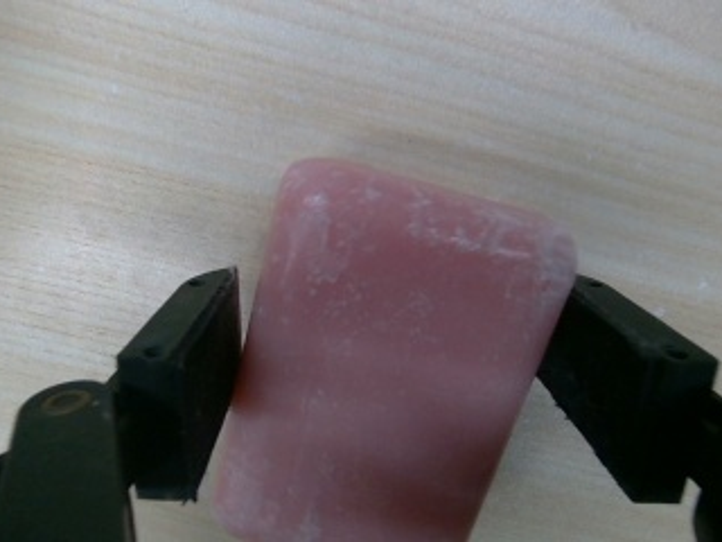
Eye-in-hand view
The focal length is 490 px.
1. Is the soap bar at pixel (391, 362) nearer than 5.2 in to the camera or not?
Yes.
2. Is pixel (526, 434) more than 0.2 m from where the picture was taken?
No.
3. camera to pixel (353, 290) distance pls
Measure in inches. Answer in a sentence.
Along the camera's viewing axis, pixel (353, 290) is 3.0 in out.
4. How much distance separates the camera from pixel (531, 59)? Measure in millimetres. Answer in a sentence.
Relative to the camera, pixel (531, 59) sits at a depth of 100 mm.
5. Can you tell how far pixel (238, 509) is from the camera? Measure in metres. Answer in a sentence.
The z-distance from the camera to pixel (238, 509) is 0.079 m.
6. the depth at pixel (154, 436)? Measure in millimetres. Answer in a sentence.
The estimated depth of pixel (154, 436) from the camera is 64 mm.
